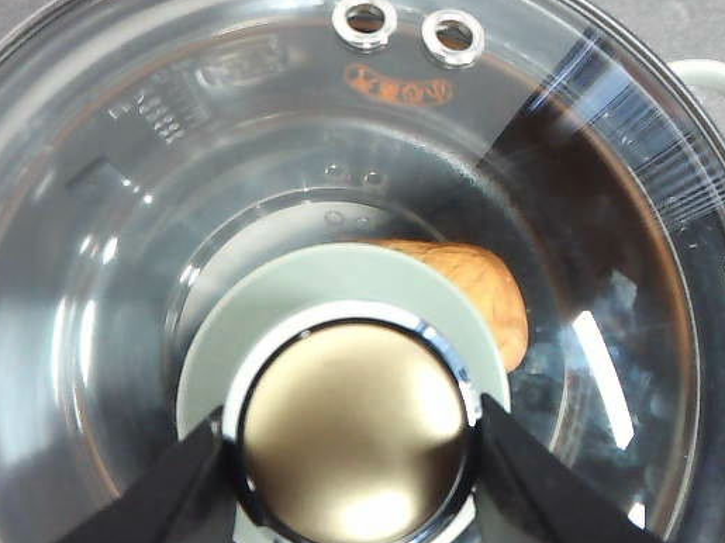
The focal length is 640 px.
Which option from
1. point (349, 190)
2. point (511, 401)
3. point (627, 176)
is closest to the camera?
point (627, 176)

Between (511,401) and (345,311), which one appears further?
(511,401)

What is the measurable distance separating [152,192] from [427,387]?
152 millimetres

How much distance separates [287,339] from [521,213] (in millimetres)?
171

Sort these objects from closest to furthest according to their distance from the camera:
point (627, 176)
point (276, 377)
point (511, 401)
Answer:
1. point (276, 377)
2. point (627, 176)
3. point (511, 401)

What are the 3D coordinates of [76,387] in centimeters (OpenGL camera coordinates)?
(-10.2, -4.1, -23.0)

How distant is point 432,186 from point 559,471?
18.9 cm

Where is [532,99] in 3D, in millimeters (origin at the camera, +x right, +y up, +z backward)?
(49, 50, -184)

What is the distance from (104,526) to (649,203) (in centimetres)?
16.7

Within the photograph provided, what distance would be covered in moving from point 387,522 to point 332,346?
0.031m

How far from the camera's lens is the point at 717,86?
19.9 centimetres

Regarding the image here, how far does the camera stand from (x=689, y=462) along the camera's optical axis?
0.187 meters

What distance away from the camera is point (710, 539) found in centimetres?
17.9

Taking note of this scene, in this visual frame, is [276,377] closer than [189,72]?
Yes

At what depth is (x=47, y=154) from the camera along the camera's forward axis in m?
0.176

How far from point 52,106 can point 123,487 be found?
0.476ft

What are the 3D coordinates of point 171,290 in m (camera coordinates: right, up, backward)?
(-0.079, -0.008, -0.265)

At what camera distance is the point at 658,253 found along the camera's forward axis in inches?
7.60

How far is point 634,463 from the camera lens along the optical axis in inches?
8.00

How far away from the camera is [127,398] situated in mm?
252

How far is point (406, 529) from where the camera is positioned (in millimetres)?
109

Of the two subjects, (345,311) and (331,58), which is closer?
(345,311)

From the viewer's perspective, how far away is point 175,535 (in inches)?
3.38
